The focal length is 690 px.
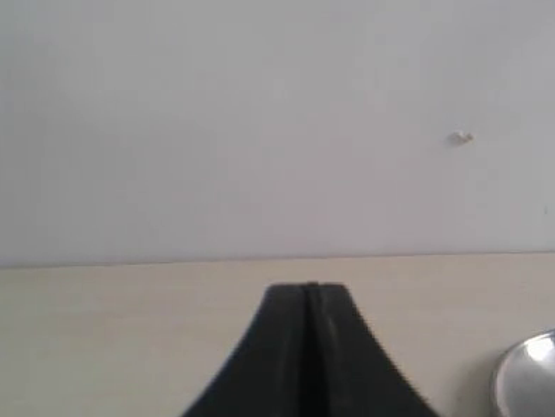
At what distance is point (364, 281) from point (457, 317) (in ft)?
0.34

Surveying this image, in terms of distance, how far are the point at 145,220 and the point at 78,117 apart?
123 millimetres

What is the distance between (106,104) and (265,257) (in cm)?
22.2

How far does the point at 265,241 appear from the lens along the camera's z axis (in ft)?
2.37

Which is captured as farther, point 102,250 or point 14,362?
point 102,250

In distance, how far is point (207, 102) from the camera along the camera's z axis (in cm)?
65.6

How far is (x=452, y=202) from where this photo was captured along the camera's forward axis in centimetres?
69.2

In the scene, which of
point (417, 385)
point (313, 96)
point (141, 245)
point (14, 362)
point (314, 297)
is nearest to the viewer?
point (314, 297)

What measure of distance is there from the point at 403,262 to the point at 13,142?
1.319ft

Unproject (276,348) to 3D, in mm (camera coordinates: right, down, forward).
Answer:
(0, 18, 94)

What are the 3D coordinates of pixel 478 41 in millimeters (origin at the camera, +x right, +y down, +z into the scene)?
(184, -152, 619)

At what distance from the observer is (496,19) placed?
60.9cm

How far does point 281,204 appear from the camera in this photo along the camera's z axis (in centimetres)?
70.2

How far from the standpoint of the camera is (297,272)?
0.70 metres

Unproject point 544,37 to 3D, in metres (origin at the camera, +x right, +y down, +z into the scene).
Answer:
(0.243, -0.155, 0.614)

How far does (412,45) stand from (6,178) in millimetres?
416

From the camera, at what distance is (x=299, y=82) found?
643 millimetres

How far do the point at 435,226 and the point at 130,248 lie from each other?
1.035 feet

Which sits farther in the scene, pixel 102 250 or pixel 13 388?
pixel 102 250

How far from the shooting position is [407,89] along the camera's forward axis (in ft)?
2.10

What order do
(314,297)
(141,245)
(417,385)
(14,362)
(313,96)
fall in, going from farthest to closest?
(141,245), (313,96), (14,362), (417,385), (314,297)

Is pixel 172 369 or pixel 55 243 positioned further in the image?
pixel 55 243

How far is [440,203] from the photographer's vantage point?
27.30 inches
